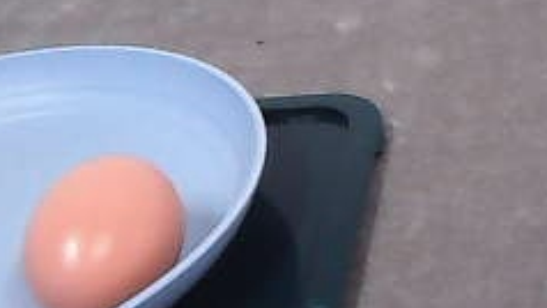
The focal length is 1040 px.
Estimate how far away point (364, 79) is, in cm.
43.0
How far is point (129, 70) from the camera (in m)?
0.403
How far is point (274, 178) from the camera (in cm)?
36.9
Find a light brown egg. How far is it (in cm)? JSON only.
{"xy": [104, 237], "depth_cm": 29.0}
